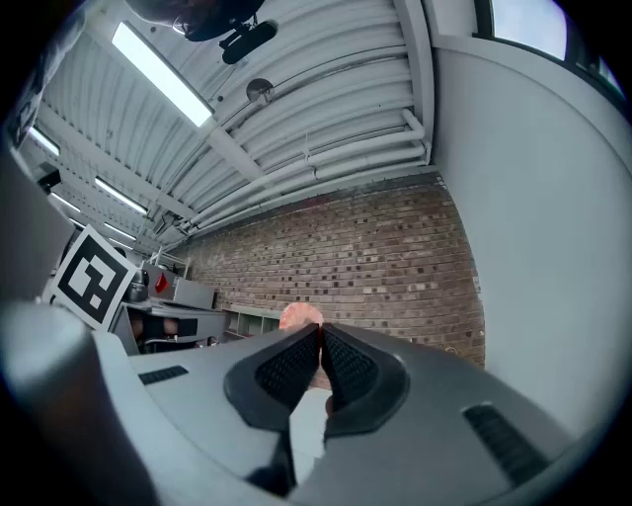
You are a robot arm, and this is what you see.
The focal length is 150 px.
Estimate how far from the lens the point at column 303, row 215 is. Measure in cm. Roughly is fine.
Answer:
Maybe 156 centimetres.
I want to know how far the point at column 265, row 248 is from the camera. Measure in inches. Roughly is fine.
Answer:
63 inches.
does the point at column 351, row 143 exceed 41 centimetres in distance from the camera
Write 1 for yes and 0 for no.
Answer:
1
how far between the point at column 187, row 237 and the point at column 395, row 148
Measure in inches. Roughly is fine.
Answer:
Around 159 inches, point to point.
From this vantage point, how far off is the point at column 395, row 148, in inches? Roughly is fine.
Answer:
Estimated at 43 inches.
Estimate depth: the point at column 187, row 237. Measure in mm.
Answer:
2717 millimetres, roughly.
